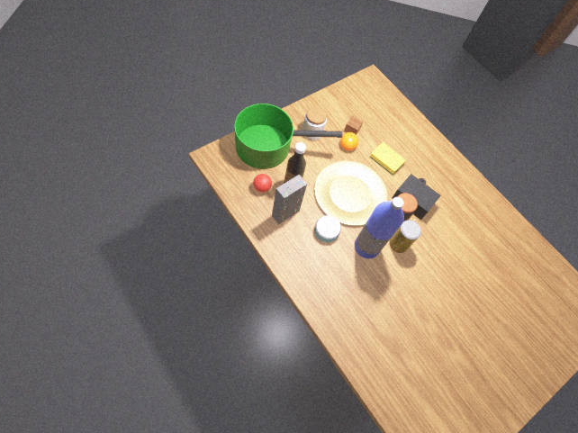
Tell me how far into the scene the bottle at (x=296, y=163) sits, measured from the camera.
approx. 1.36 m

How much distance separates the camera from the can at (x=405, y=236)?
approx. 1.35 m

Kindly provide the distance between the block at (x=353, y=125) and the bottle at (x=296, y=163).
approx. 0.37 m

